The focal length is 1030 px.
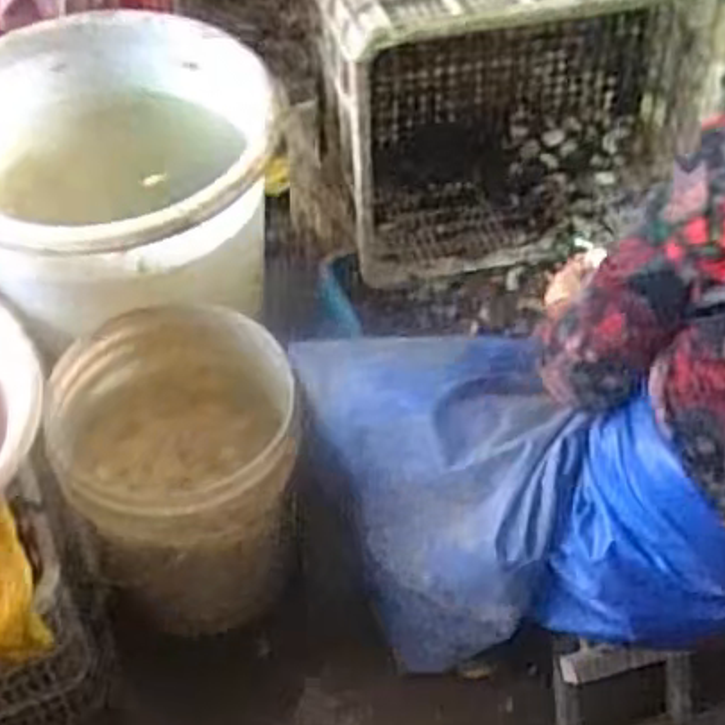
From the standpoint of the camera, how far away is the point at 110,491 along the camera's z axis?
121.0cm

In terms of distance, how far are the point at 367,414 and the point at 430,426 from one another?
10.2 centimetres

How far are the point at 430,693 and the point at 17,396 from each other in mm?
663

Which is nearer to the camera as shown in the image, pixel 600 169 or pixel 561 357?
pixel 561 357

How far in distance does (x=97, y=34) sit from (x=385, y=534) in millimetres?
900

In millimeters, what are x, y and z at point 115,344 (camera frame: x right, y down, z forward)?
(-328, -23, 1367)

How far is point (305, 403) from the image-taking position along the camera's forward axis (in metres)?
1.319

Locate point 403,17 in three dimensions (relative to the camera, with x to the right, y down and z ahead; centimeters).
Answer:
(5.1, -43.2, 132.6)

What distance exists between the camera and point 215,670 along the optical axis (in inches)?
55.05

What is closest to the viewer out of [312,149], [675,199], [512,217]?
[675,199]

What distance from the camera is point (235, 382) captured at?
4.485ft

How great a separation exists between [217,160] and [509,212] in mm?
444

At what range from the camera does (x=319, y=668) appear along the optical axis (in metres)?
1.389

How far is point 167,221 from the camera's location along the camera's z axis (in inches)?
50.86

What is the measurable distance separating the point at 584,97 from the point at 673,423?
2.830ft

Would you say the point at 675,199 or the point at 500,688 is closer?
the point at 675,199

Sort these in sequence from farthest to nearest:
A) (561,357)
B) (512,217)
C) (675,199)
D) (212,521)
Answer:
(512,217) → (212,521) → (561,357) → (675,199)

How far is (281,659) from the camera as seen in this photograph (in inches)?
54.83

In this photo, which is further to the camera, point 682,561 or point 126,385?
point 126,385

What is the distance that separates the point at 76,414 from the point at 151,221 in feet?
0.894

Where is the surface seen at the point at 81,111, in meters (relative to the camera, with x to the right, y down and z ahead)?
(-0.428, -0.380, 1.587)

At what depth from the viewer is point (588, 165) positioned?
66.61 inches

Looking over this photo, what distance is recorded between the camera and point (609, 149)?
1.658m
